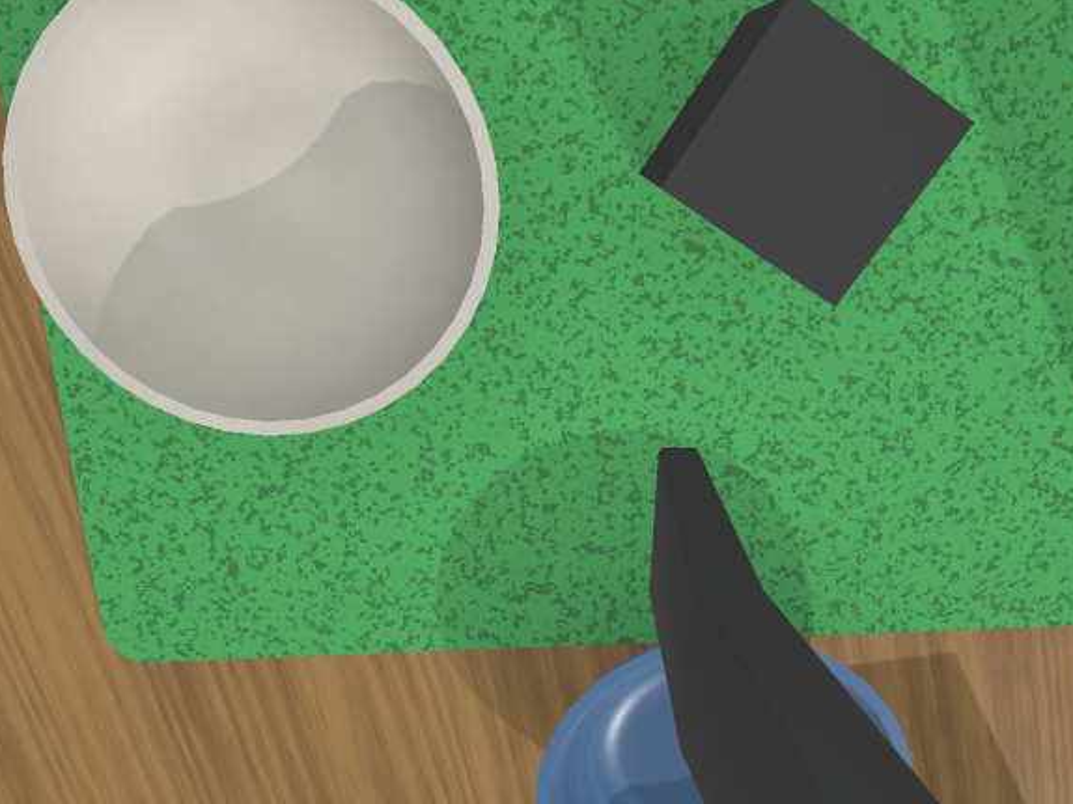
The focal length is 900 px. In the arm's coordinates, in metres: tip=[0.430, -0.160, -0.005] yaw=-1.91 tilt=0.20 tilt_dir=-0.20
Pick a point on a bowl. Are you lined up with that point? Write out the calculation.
Bowl: at (250, 185)
Going straight down, the gripper lands at: (393, 377)
Error right in the image ≈ -0.031 m
Error up in the image ≈ 0.038 m
Image right, in the arm's axes = (cos(yaw), sin(yaw)) = (cos(-1.91), sin(-1.91)) = (-0.333, -0.943)
Image up, in the arm's axes = (-sin(yaw), cos(yaw)) = (0.943, -0.333)
Move = error right * image right + error up * image up = -0.031 * (-0.333, -0.943) + 0.038 * (0.943, -0.333) = (0.046, 0.017) m
Target = tip + move = (0.430, -0.160) + (0.046, 0.017) = (0.476, -0.143) m
Length of the move = sqrt(0.046^2 + 0.017^2) = 0.049 m
Lined up (within 0.02 m)? 0.049 >= 0.02, so no
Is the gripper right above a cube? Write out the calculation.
Cube: at (805, 144)
Going straight down, the gripper lands at: (393, 377)
Error right in the image ≈ 0.077 m
Error up in the image ≈ 0.047 m
Image right, in the arm's axes = (cos(yaw), sin(yaw)) = (cos(-1.91), sin(-1.91)) = (-0.333, -0.943)
Image up, in the arm's axes = (-sin(yaw), cos(yaw)) = (0.943, -0.333)
Move = error right * image right + error up * image up = 0.077 * (-0.333, -0.943) + 0.047 * (0.943, -0.333) = (0.019, -0.088) m
Target = tip + move = (0.430, -0.160) + (0.019, -0.088) = (0.449, -0.248) m
Length of the move = sqrt(0.019^2 + (-0.088)^2) = 0.090 m
Lined up (within 0.02 m)? 0.090 >= 0.02, so no
